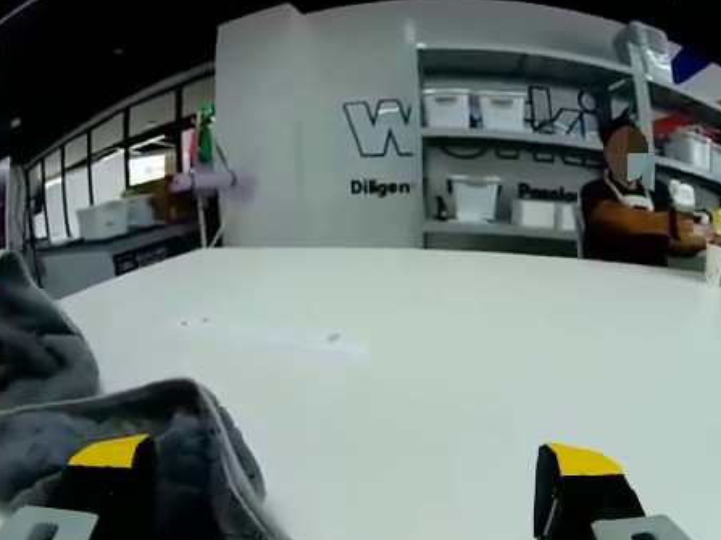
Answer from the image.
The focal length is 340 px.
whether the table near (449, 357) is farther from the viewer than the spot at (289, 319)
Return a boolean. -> False
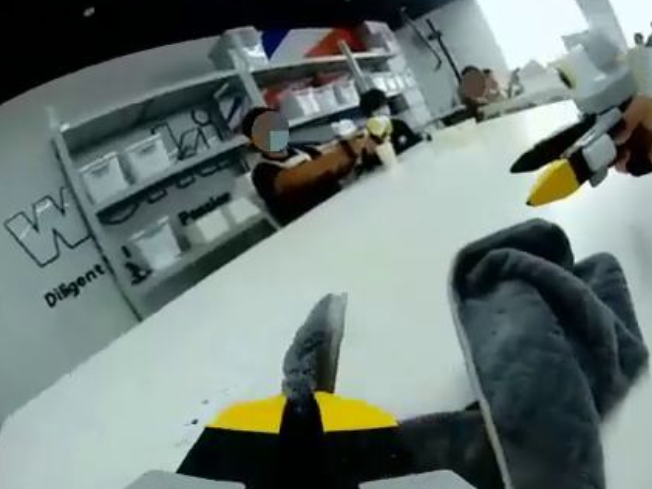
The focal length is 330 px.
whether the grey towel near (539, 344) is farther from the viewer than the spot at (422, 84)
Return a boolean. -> False
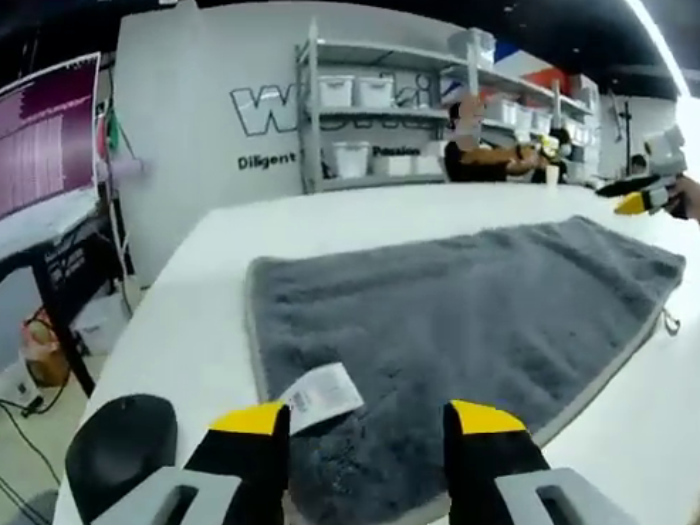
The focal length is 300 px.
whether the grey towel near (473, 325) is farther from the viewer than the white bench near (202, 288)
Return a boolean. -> False
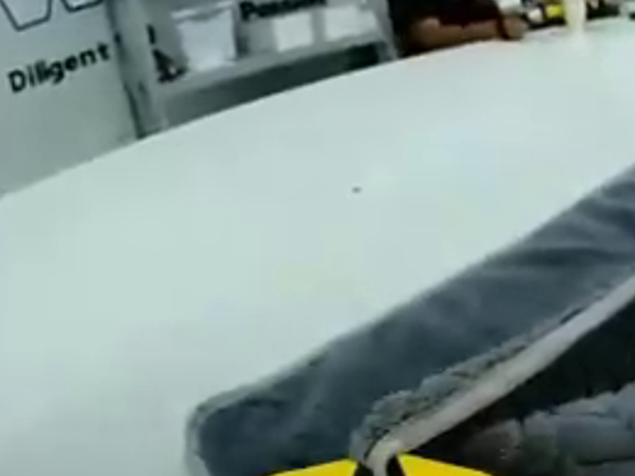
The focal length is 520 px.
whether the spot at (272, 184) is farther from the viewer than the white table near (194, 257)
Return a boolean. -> True
